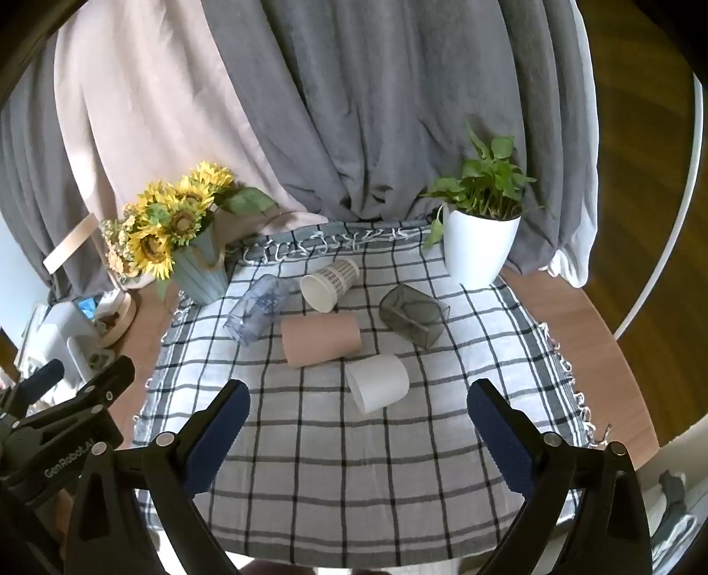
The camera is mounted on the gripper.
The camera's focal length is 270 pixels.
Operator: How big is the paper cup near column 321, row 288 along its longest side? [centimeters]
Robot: 10.9 centimeters.
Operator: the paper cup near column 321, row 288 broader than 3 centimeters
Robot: Yes.
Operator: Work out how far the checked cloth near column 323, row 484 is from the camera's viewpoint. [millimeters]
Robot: 276 millimeters.
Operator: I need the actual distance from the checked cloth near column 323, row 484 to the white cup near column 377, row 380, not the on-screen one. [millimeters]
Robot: 148 millimeters.
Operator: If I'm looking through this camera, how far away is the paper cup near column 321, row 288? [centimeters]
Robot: 44.5 centimeters.
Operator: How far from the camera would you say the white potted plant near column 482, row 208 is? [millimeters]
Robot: 418 millimeters.
